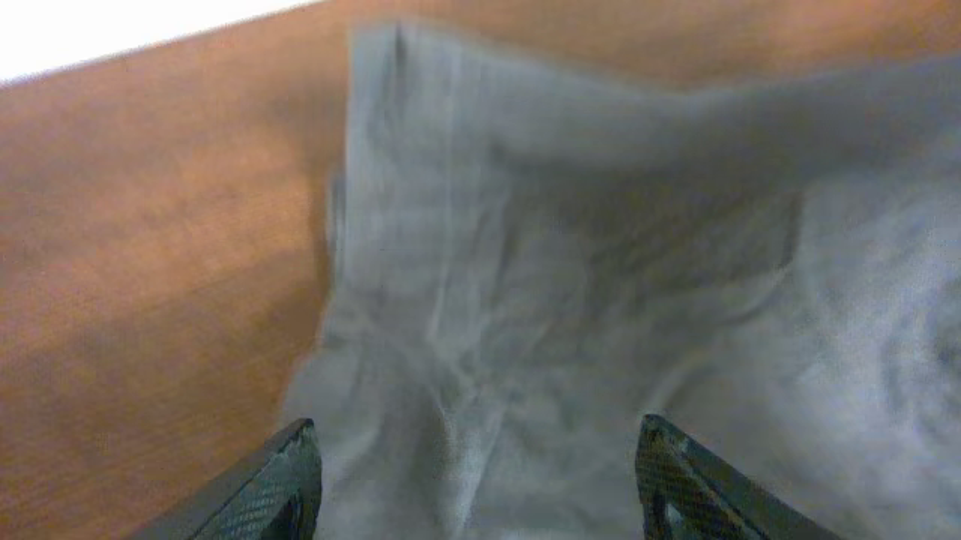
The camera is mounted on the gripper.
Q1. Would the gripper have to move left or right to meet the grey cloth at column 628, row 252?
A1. Going by the photo, right.

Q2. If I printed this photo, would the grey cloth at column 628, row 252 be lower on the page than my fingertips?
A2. No.

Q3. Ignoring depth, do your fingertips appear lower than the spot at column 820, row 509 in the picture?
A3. No.

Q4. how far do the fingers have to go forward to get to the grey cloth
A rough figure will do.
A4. 0.14 meters from the fingertips.

